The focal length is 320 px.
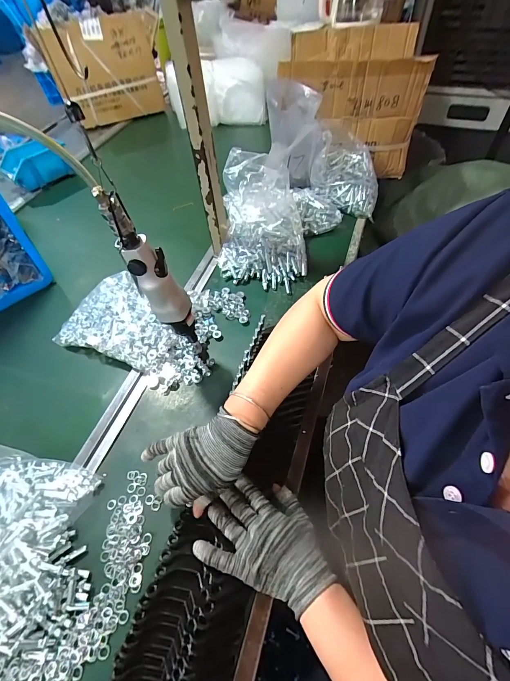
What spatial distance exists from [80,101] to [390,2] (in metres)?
1.353

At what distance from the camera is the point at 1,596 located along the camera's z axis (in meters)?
0.371

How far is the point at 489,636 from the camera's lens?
0.181 m

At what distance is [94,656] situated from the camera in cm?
35.8

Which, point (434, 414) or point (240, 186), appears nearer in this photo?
point (434, 414)

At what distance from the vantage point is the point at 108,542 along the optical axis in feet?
1.375

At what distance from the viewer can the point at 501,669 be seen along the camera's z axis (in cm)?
17.7

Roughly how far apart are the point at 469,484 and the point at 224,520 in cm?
28.4

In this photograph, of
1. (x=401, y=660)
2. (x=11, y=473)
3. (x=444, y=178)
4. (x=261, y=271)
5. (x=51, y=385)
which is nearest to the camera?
(x=401, y=660)

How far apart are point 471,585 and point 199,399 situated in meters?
0.413

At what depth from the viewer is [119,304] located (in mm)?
615

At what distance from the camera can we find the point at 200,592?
0.364 meters

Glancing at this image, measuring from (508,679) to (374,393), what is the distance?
0.591 feet

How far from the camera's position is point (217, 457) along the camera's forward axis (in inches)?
15.13

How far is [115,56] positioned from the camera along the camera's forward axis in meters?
1.140

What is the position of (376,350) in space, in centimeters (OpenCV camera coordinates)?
(12.6, 1.0, 33.5)

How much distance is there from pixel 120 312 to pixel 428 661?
1.961 ft

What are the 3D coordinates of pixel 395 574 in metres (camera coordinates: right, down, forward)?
(0.101, 0.168, 0.234)

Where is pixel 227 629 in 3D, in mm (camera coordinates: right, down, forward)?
(-29, 310, 348)

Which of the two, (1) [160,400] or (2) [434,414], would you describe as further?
(1) [160,400]

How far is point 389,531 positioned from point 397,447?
60 millimetres

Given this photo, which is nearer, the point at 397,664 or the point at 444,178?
the point at 397,664

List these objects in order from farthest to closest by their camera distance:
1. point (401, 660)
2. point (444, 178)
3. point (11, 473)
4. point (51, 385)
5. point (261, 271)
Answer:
point (444, 178)
point (261, 271)
point (51, 385)
point (11, 473)
point (401, 660)
